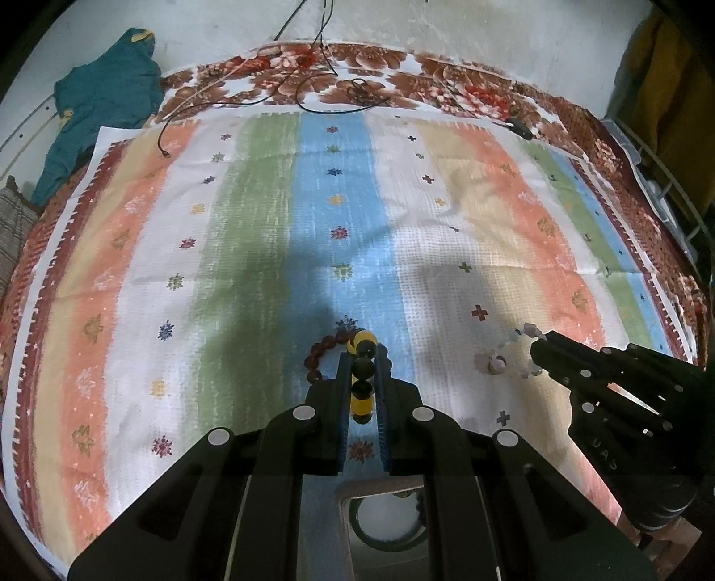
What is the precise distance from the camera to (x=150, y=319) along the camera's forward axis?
230 mm

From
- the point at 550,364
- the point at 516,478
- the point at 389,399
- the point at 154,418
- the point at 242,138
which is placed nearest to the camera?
the point at 516,478

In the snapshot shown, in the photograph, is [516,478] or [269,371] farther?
[269,371]

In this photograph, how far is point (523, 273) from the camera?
1.034 ft

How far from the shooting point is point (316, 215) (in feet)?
1.062

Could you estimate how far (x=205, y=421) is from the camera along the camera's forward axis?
19.5cm

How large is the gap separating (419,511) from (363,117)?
1.998 feet

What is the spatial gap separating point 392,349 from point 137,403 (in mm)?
265

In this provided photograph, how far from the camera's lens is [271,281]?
27.2 centimetres

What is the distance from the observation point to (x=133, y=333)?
219 mm

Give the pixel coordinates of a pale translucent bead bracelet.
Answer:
(502, 361)

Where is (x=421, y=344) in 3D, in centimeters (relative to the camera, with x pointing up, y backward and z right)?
(-4.8, -25.9, 5.7)

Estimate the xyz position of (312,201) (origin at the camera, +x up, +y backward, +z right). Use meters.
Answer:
(0.120, -0.335, -0.064)

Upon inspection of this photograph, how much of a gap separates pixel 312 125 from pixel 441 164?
0.786ft

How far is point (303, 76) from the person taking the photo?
0.525m

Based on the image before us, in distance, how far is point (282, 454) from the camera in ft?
0.197

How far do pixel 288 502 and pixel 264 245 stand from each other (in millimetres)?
285

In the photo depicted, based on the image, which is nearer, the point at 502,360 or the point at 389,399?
the point at 389,399
